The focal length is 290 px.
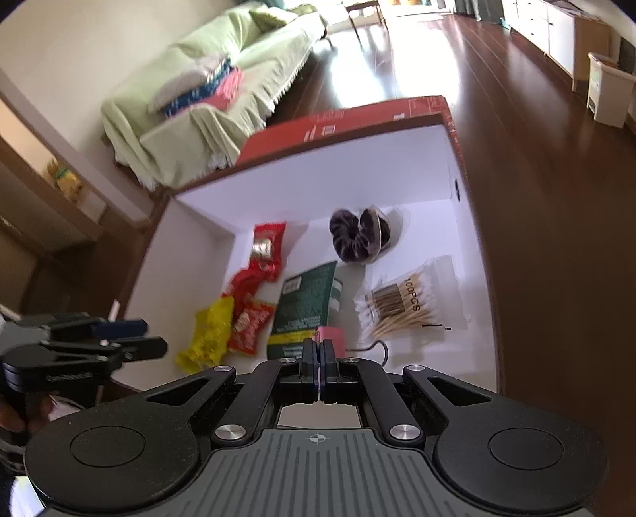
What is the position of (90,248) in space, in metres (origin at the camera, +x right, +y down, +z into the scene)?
(-2.238, -0.271, 2.292)

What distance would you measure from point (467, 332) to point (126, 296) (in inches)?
13.84

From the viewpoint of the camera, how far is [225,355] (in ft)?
1.069

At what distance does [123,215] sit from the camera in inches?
71.68

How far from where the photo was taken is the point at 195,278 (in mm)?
388

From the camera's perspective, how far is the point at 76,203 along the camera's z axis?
217.3 cm

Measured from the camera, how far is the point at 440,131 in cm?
22.7

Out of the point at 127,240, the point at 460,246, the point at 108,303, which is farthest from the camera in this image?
the point at 127,240

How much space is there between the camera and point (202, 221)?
39.5 centimetres

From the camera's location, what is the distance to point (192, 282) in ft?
1.252

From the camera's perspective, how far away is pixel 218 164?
1.416m

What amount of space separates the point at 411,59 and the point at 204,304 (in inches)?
96.73

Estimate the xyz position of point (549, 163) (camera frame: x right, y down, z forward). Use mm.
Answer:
(1076, -521, 992)

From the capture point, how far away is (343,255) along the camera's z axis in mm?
301

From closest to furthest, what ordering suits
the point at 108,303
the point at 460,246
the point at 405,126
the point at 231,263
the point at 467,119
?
the point at 405,126, the point at 460,246, the point at 231,263, the point at 467,119, the point at 108,303

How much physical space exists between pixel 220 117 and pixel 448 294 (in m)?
1.342

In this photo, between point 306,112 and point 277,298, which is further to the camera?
point 306,112

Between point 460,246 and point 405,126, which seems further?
point 460,246

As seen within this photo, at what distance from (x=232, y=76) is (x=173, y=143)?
578mm

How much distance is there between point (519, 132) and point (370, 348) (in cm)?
154.2

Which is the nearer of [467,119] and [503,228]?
[503,228]

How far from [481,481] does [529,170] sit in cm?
144.0

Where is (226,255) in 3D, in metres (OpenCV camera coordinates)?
(-0.129, -0.028, 0.409)
